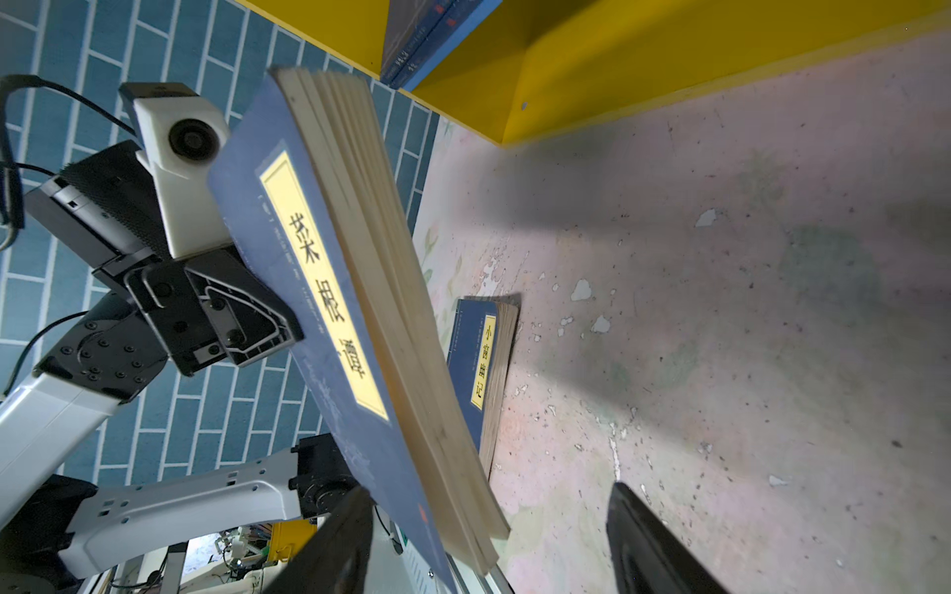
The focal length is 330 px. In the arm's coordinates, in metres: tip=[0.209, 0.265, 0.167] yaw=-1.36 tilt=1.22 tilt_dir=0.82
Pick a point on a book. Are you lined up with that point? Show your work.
Book: at (302, 186)
Spot straight below the gripper: (734, 485)
Gap right in the picture ≈ -0.005 m
Gap up in the picture ≈ 0.081 m
Picture right, in the arm's axes = (cos(yaw), sin(yaw)) = (cos(-1.36), sin(-1.36)) = (0.209, -0.978)
Picture up, in the arm's axes = (-sin(yaw), cos(yaw)) = (0.978, 0.209)
Move = gap right · picture right + gap up · picture up = -0.005 · (0.209, -0.978) + 0.081 · (0.978, 0.209) = (0.078, 0.022) m
Goal = tip + move = (0.209, 0.265) + (0.078, 0.022) = (0.287, 0.287) m
Distance to move = √(0.078² + 0.022²) = 0.081 m
Lined up (within 0.02 m)? 0.081 ≥ 0.02, so no
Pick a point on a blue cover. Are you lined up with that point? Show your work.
Blue cover: at (265, 141)
Spot straight below the gripper: (734, 485)
Gap right in the picture ≈ -0.012 m
Gap up in the picture ≈ 0.098 m
Picture right, in the arm's axes = (cos(yaw), sin(yaw)) = (cos(-1.36), sin(-1.36)) = (0.209, -0.978)
Picture up, in the arm's axes = (-sin(yaw), cos(yaw)) = (0.978, 0.209)
Move = gap right · picture right + gap up · picture up = -0.012 · (0.209, -0.978) + 0.098 · (0.978, 0.209) = (0.093, 0.032) m
Goal = tip + move = (0.209, 0.265) + (0.093, 0.032) = (0.302, 0.297) m
Distance to move = √(0.093² + 0.032²) = 0.098 m
Lined up (within 0.02 m)? 0.098 ≥ 0.02, so no
